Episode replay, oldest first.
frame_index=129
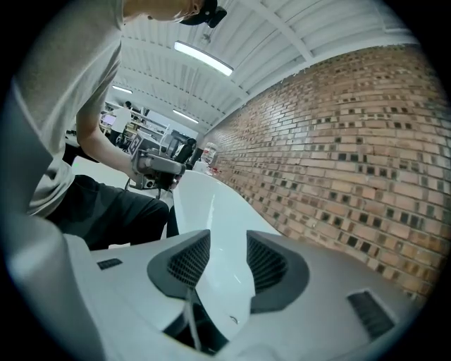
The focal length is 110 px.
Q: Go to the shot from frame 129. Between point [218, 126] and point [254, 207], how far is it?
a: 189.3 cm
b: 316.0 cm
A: b
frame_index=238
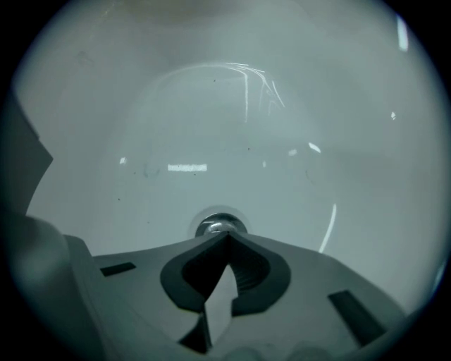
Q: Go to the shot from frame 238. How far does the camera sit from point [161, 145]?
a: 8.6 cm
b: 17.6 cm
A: b
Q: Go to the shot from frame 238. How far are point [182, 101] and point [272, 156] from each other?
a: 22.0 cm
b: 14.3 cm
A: a
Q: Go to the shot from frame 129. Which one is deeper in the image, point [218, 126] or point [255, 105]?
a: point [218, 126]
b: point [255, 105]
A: a
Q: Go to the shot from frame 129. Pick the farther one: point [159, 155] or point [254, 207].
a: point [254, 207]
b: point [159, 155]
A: a
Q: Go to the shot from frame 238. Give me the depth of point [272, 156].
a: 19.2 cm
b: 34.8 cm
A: a
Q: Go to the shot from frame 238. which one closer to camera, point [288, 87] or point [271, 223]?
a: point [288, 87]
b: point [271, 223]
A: b
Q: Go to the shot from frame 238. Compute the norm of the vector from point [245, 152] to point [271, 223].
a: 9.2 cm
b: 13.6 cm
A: b
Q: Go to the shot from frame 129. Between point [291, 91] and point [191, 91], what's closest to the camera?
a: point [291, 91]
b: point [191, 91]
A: a
